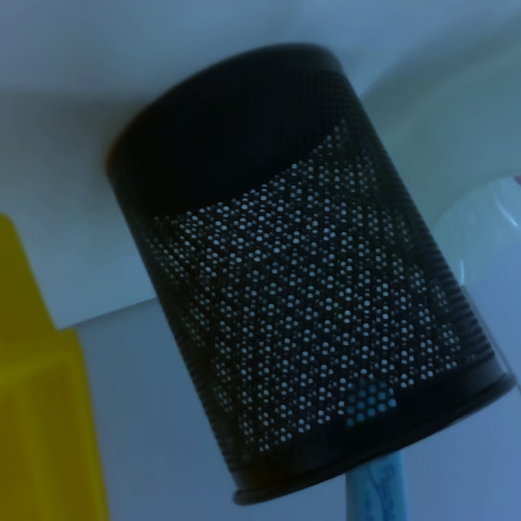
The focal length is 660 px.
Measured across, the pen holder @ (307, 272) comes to 74mm.
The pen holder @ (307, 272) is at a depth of 159mm.
